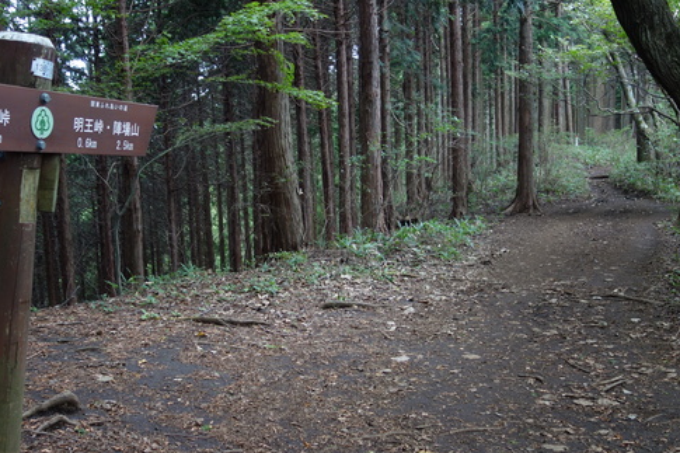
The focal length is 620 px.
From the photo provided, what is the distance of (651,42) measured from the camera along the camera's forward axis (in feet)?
24.0

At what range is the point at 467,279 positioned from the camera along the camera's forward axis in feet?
33.4

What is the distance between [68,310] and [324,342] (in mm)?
3793

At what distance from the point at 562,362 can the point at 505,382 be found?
2.69 ft

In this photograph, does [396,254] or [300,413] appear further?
[396,254]

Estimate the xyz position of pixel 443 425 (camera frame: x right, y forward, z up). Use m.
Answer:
(0.85, 5.20, -1.65)

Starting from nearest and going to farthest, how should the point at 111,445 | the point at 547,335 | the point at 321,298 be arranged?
the point at 111,445, the point at 547,335, the point at 321,298

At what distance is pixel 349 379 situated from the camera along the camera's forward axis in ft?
20.0

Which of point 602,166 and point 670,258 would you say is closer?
point 670,258

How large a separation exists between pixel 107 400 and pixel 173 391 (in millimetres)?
612

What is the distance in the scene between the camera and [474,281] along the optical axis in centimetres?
1011

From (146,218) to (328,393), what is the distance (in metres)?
25.3

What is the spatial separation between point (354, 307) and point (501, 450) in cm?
384

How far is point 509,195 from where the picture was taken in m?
22.1

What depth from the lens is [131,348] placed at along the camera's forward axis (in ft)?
21.0

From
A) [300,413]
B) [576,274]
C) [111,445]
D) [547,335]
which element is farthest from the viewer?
[576,274]

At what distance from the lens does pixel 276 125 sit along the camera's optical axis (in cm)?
1137

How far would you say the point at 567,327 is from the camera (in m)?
7.70

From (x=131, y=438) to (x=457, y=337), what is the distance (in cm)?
426

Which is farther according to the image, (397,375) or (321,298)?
(321,298)

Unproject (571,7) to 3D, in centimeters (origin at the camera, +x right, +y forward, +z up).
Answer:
(638, 1821, 607)

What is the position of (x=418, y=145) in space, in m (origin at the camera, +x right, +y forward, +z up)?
(2.54, 21.00, 2.67)

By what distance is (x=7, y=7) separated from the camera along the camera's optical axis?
8.56 m
